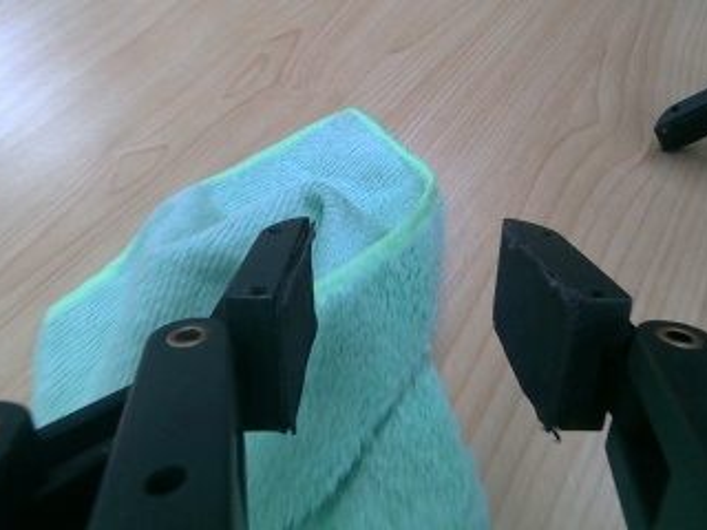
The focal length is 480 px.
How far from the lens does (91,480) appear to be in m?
0.066

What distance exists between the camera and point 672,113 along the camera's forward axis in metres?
0.215

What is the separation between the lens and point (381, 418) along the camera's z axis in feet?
0.520

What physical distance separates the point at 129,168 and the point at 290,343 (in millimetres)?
162

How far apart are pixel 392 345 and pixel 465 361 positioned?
30mm

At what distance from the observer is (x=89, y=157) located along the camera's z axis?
0.699 ft

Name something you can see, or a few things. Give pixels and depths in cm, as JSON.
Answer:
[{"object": "cloth", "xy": [370, 332], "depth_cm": 16.6}]

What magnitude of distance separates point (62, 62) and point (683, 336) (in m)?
0.278

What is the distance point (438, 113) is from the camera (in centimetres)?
23.1

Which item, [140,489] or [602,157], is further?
[602,157]

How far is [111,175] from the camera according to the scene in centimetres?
20.9

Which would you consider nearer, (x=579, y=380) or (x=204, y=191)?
(x=579, y=380)

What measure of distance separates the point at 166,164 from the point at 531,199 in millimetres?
161

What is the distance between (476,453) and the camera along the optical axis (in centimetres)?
16.1

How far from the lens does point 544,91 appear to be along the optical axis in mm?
242

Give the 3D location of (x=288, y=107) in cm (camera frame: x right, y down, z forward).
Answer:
(-3.1, -7.5, 23.0)

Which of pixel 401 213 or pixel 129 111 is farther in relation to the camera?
pixel 129 111

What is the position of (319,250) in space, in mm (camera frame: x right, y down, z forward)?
(-12, -5, 174)
